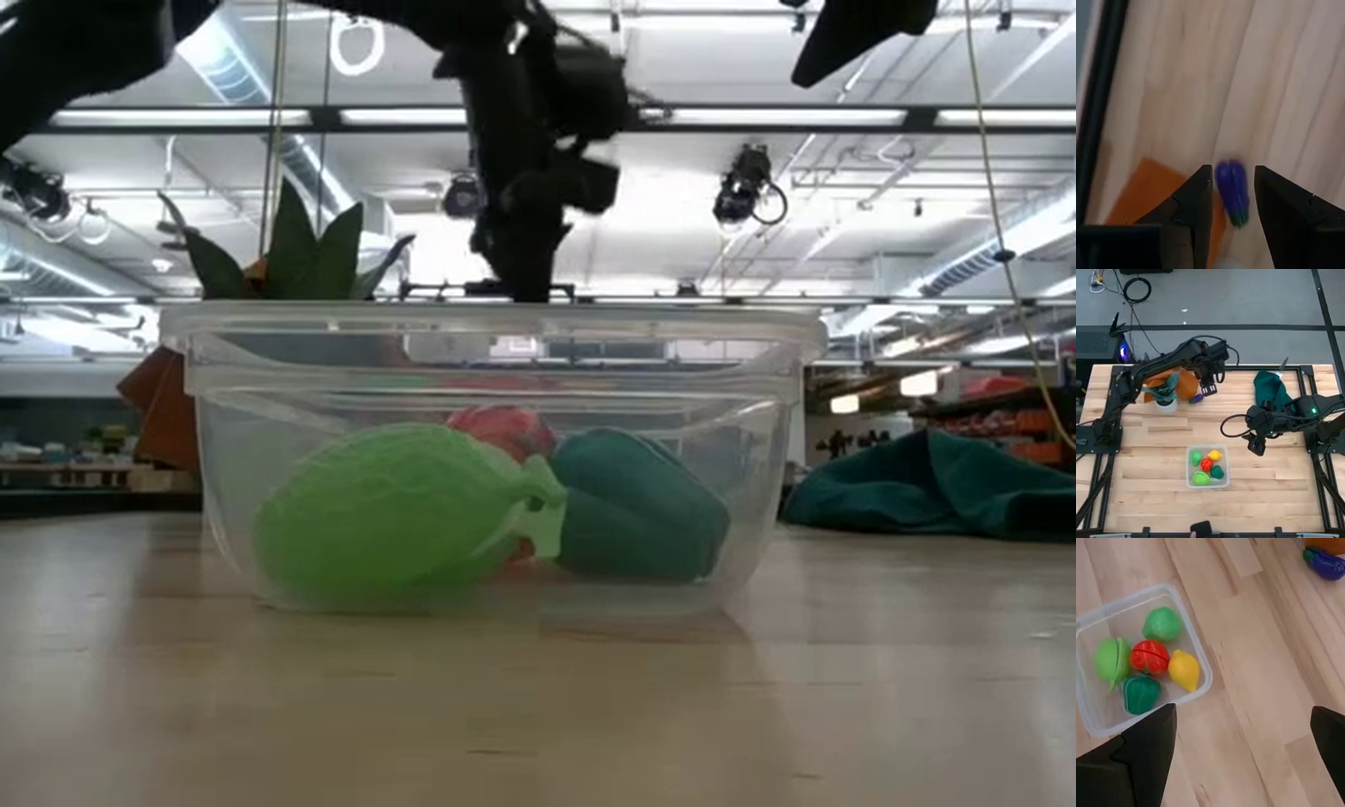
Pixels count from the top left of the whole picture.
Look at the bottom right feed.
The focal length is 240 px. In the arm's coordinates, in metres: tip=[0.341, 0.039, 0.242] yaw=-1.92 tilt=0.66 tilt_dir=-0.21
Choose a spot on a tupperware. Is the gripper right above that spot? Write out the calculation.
Tupperware: at (1102, 706)
Where the gripper would land: (1246, 738)
Gap right in the picture ≈ -0.216 m
Gap up in the picture ≈ 0.046 m
Picture right, in the arm's axes = (cos(yaw), sin(yaw)) = (cos(-1.92), sin(-1.92)) = (-0.342, -0.940)
Picture up, in the arm's axes = (-sin(yaw), cos(yaw)) = (0.940, -0.342)
Move = gap right × picture right + gap up × picture up = -0.216 × (-0.342, -0.940) + 0.046 × (0.940, -0.342) = (0.117, 0.187) m
Goal = tip + move = (0.341, 0.039) + (0.117, 0.187) = (0.458, 0.226) m
Length of the move = √(0.117² + 0.187²) = 0.221 m
Lined up (within 0.02 m)? 0.221 ≥ 0.02, so no
